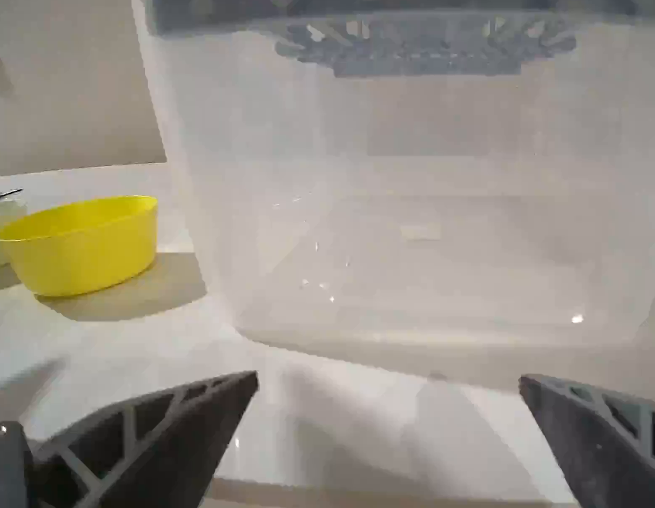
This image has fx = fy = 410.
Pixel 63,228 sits 35 centimetres from the camera.
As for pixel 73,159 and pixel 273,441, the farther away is pixel 73,159.
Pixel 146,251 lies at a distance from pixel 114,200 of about 8 centimetres.
